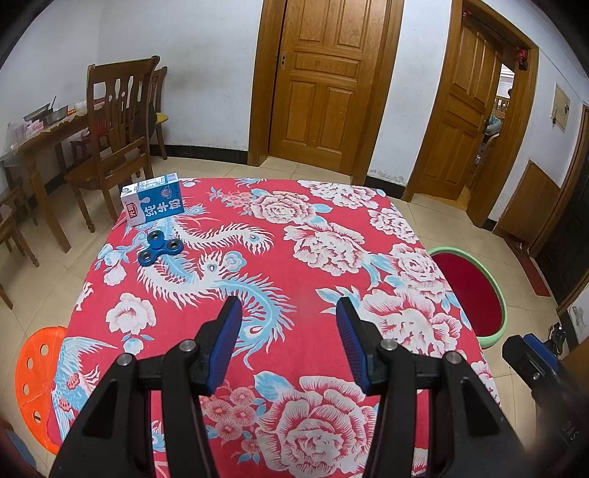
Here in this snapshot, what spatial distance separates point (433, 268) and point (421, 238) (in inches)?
48.41

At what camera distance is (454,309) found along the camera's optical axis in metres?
0.273

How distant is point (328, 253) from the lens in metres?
0.337

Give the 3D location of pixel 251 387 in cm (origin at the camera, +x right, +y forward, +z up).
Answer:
(-4.1, 18.1, -14.2)

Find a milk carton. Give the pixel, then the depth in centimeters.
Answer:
[154, 200], 32.6 centimeters

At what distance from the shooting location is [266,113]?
1.713 meters

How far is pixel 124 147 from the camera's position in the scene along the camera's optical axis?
31.02 inches

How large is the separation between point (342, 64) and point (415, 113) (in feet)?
2.236

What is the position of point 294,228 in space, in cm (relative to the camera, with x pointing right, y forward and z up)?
(-0.1, 37.3, 1.7)

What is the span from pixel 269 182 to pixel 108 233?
120.7cm

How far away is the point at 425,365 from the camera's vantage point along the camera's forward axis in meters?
0.066

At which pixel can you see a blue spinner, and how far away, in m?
(160,250), 0.286 m

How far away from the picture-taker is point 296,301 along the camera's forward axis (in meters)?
0.266

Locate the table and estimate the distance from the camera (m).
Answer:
[324, 206], 0.438 m

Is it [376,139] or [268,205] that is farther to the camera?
[376,139]

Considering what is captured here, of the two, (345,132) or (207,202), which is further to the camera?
(345,132)

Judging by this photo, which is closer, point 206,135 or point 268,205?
point 268,205

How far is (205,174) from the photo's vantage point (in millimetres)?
1668

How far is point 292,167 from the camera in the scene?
6.290ft

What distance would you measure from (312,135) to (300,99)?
344 millimetres
